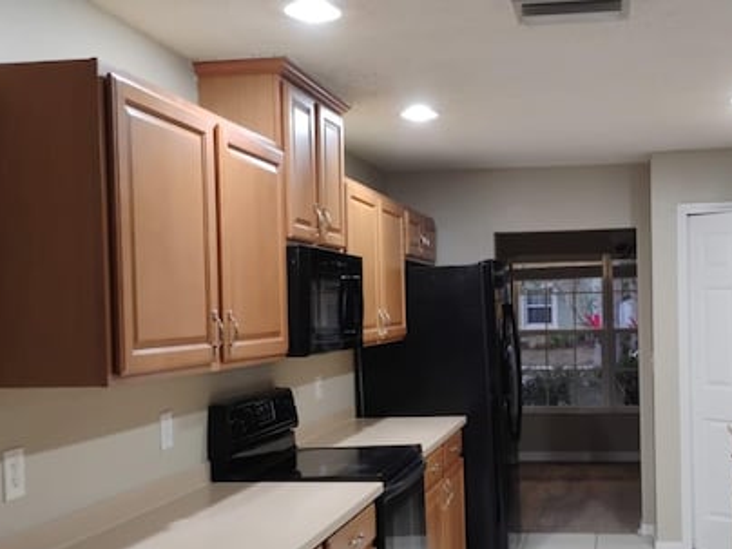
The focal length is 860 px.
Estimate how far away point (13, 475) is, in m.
1.994
